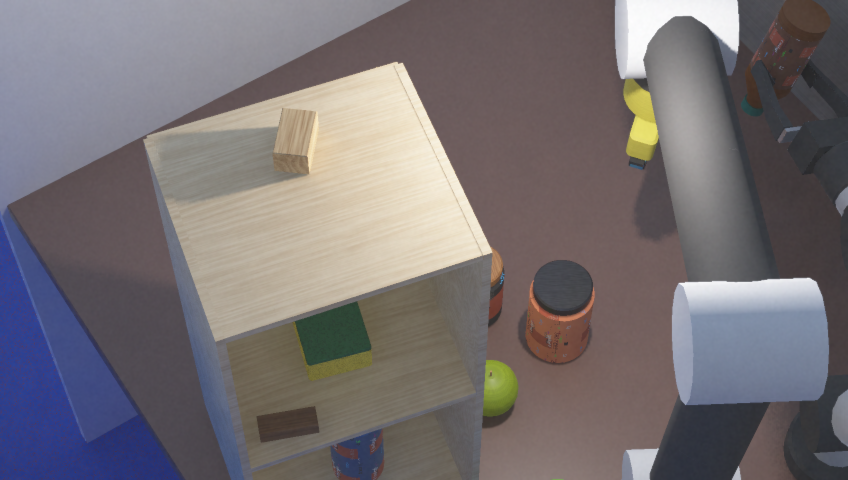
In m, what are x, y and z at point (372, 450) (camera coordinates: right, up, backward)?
(-0.057, -0.233, -1.896)

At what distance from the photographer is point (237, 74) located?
227.0 cm

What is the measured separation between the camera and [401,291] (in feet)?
5.921

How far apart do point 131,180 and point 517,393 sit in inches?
23.14

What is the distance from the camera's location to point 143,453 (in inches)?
107.90

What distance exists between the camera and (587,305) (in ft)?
6.499

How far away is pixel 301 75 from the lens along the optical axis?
7.556ft

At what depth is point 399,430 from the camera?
2.005 metres

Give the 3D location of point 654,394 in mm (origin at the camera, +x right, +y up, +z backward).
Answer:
(274, -184, -2040)

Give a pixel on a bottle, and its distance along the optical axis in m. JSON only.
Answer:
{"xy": [786, 49], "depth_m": 2.072}

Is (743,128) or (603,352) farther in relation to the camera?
(743,128)

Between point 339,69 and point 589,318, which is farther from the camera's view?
point 339,69

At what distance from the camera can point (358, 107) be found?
5.285 feet

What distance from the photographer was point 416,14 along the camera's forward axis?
236.1 centimetres

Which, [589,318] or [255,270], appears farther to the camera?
[589,318]

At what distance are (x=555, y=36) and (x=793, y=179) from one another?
0.381m

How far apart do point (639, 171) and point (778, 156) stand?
184mm

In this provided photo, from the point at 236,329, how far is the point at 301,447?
263mm

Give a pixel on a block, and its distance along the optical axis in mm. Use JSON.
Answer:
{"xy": [295, 141], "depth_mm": 1554}
